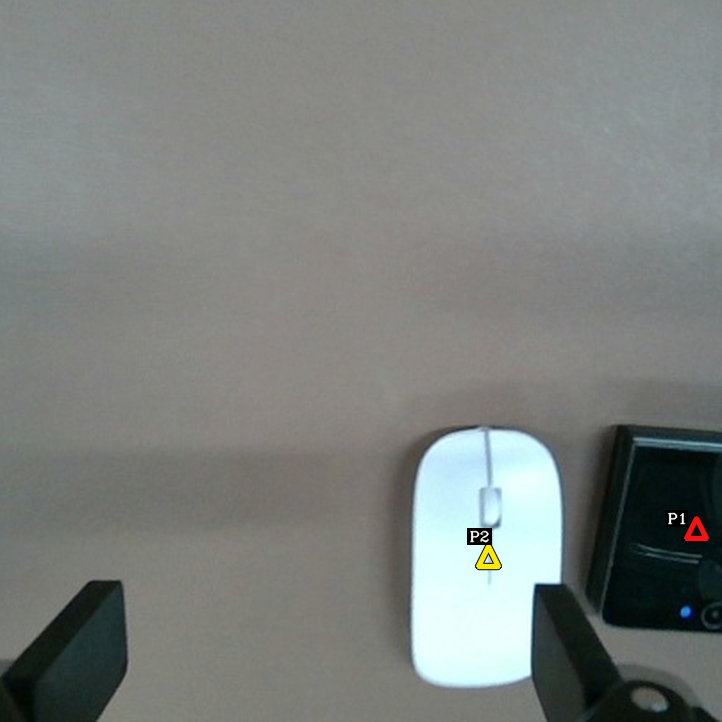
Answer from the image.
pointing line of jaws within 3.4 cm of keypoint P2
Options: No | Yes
No

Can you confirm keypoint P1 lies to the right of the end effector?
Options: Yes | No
Yes

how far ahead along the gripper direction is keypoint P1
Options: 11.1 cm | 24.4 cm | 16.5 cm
11.1 cm

